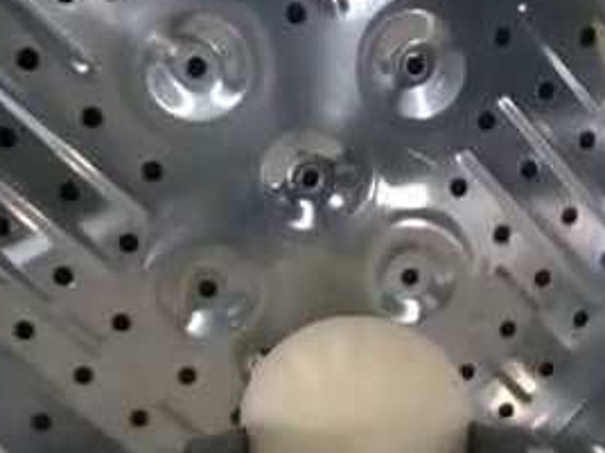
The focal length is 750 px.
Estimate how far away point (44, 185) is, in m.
0.235
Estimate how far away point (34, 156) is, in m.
0.232
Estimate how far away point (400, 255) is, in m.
0.259
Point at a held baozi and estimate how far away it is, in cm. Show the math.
Pixel: (357, 411)
Endpoints: (242, 413), (472, 413)
Size in pixels = 472 - 242 = 230 px
True size ≈ 7.4 cm
Depth = focal length · true size / size in pixels = 750 · 7.4 / 230 = 24.1 cm
